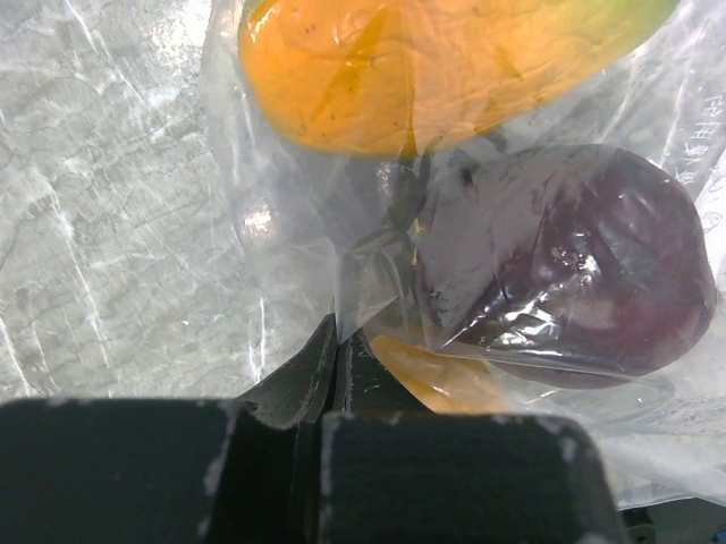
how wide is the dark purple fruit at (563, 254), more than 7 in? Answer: No.
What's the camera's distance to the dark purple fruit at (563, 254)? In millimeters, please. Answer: Roughly 128 mm.
